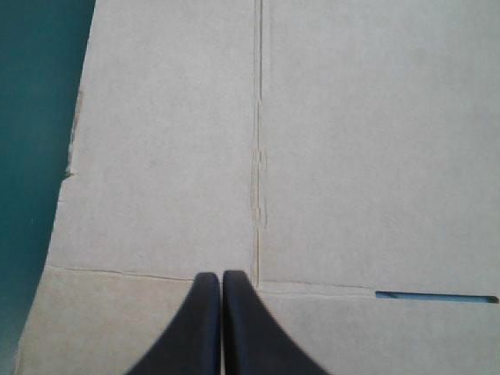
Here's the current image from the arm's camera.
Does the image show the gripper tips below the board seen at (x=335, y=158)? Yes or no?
Yes.
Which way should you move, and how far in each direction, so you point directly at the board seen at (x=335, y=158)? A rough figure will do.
Right 66 mm, then up 1 mm.
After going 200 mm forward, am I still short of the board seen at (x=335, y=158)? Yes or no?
No.
